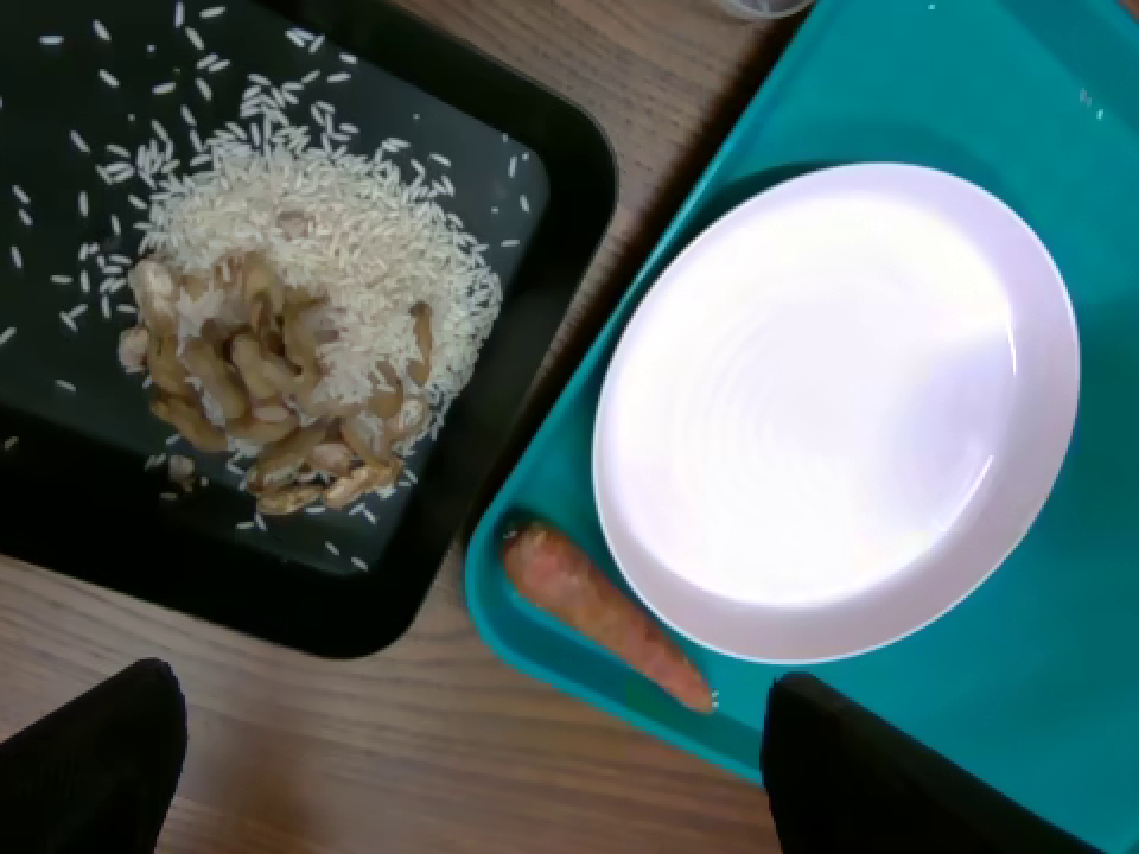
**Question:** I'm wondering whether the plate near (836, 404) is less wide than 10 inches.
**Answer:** Yes.

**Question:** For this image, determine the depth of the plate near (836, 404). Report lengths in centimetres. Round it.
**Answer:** Roughly 29 centimetres from the viewpoint.

